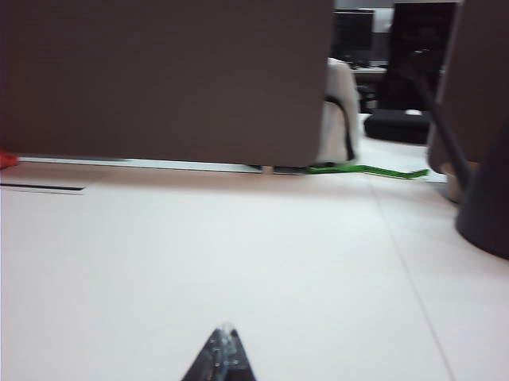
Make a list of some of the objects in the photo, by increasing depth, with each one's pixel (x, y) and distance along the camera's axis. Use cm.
- black kettle: [483, 217]; 48.4 cm
- dark brown partition panel: [473, 98]; 62.8 cm
- dark brown partition panel: [231, 81]; 66.6 cm
- white bag: [339, 128]; 75.1 cm
- red object: [6, 159]; 75.3 cm
- green strap: [347, 168]; 75.8 cm
- black office chair: [401, 114]; 110.3 cm
- computer monitor: [352, 28]; 375.9 cm

